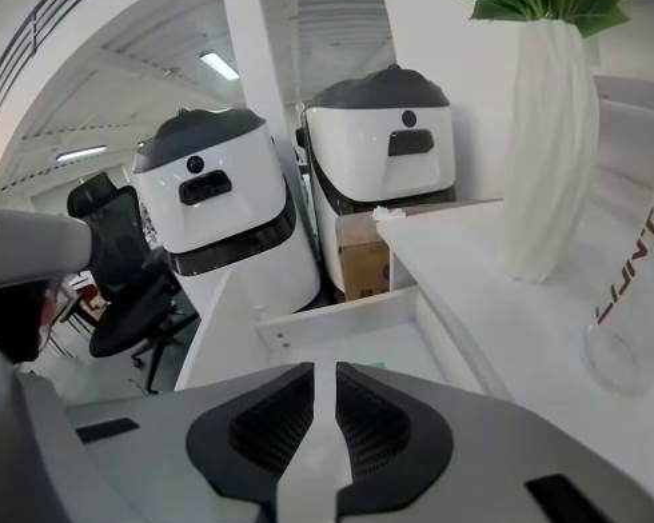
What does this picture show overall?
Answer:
A gripper's view of an indoor workspace shows an open white drawer, a white surface with a vase on it, two white machines with dark tops, and an office chair in the background.
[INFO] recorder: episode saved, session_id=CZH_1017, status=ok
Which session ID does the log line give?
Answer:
The session ID is CZH_1017.
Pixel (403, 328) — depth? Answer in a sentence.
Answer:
The estimated depth of pixel (403, 328) from the camera is 349 millimetres.
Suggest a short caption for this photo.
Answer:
Gripper facing an open white drawer
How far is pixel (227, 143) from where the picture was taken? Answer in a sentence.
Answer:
Judging by eye, pixel (227, 143) is 525 millimetres from the camera.
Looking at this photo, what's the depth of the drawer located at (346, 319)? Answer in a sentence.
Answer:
From the viewpoint of this photo, the drawer located at (346, 319) is 333 millimetres away.
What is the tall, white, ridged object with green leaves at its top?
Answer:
It is a vase holding a plant.
